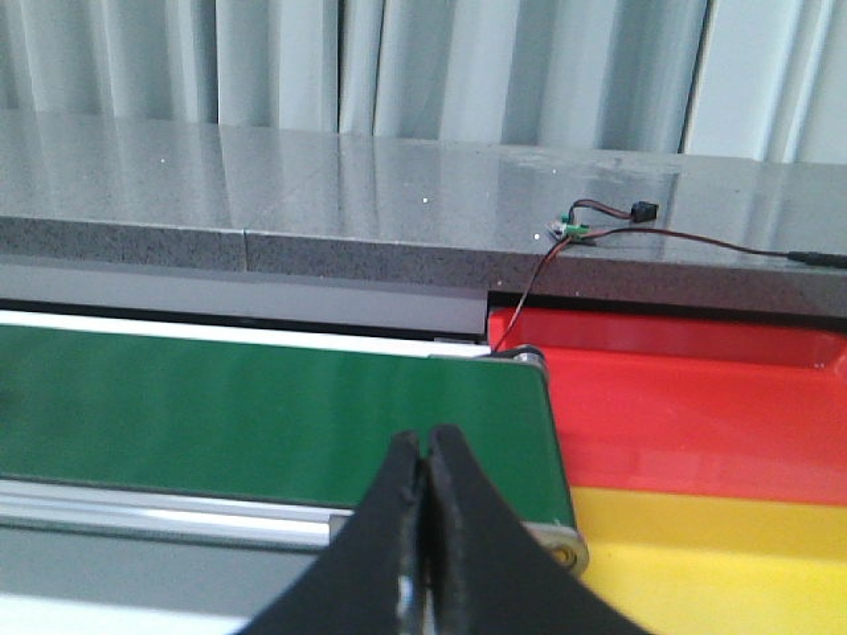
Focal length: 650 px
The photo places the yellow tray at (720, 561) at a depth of 368 millimetres.
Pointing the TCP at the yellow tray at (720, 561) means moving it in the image down.
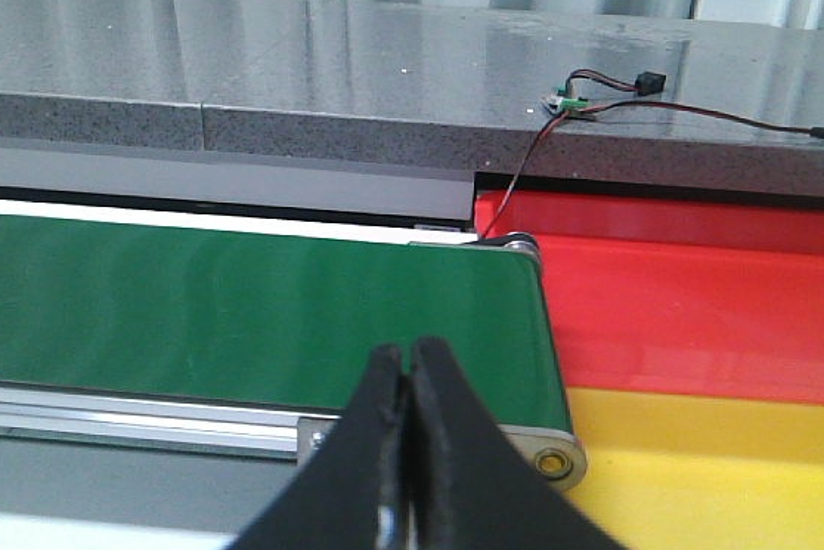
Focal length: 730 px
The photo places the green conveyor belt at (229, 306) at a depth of 362 millimetres.
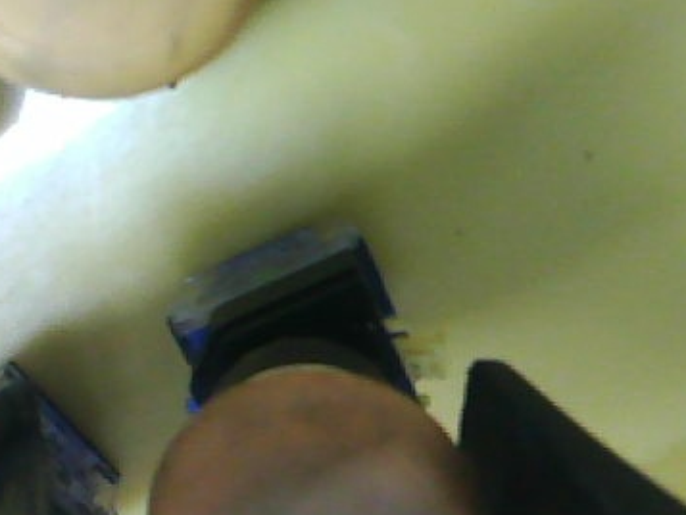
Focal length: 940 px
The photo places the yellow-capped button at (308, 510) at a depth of 102 millimetres.
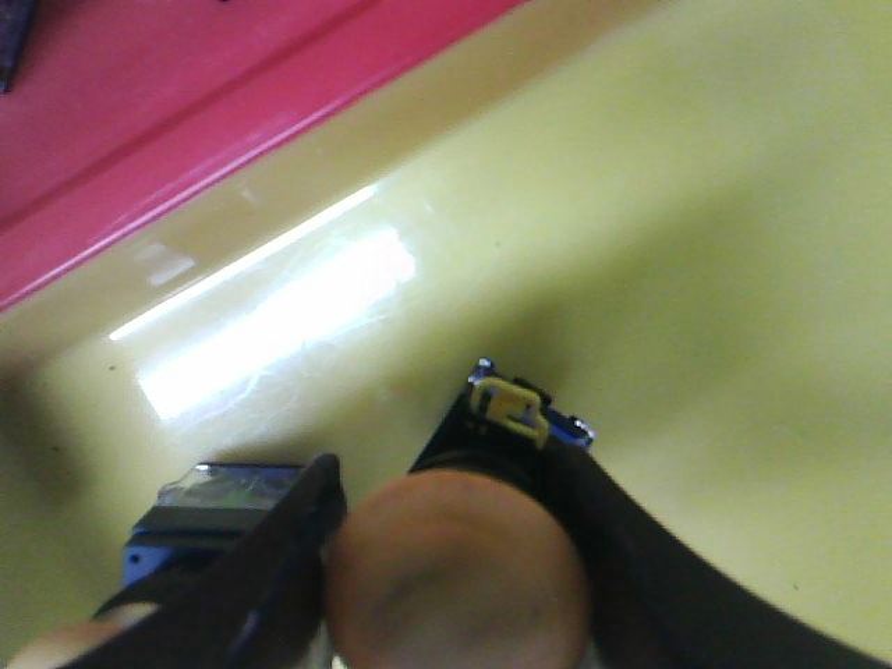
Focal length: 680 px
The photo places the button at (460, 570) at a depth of 81 millimetres.
